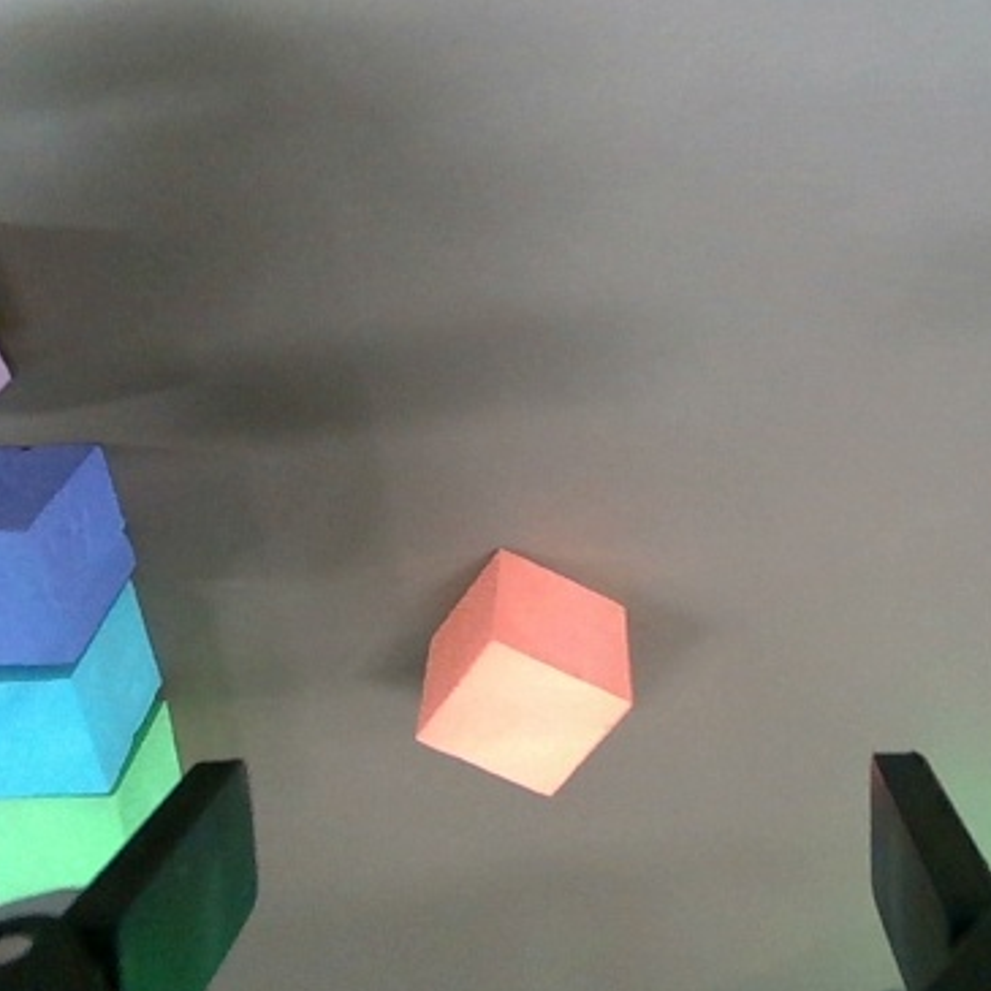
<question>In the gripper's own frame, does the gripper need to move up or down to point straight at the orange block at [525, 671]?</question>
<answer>Down.</answer>
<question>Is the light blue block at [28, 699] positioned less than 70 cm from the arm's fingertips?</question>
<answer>Yes.</answer>
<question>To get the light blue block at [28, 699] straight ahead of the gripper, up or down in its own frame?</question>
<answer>Down.</answer>
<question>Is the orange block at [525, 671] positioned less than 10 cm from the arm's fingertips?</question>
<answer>No.</answer>
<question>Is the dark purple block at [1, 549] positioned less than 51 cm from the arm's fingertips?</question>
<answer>Yes.</answer>
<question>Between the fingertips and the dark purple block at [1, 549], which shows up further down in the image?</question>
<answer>The fingertips.</answer>
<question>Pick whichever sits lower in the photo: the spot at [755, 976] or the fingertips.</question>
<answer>The spot at [755, 976].</answer>
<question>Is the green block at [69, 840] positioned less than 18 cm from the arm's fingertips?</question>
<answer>No.</answer>
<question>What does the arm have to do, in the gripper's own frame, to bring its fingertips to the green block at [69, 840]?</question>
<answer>21.3 cm to the left / 14.9 cm down / 23.7 cm forward.</answer>
